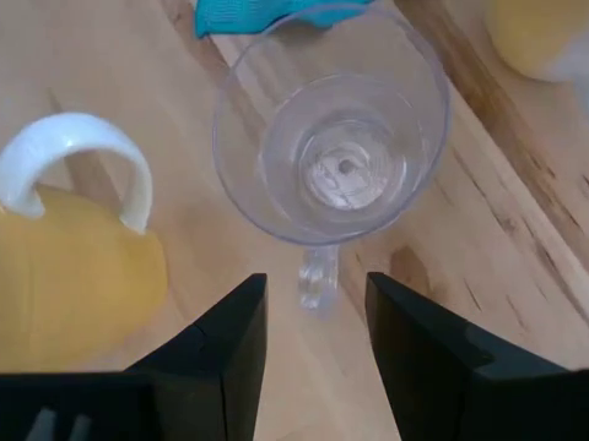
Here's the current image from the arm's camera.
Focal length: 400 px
Question: If image x increased to the left instead, would the x of the cream mug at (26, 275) minus the x of the pale handle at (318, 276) be positive or negative?
Answer: positive

Question: Suppose the cream mug is dragged straight away from the pale handle. Which way does it move in the camera's view, left or right?
Answer: left

Question: Suppose a lens blur is added that grows stronger with distance from the camera. Which of the cream mug or the pale handle would be less blurred?
Answer: the cream mug

Question: If a background remover erased everything farther away than the nearer of the pale handle and the cream mug, would the pale handle be erased?
Answer: yes

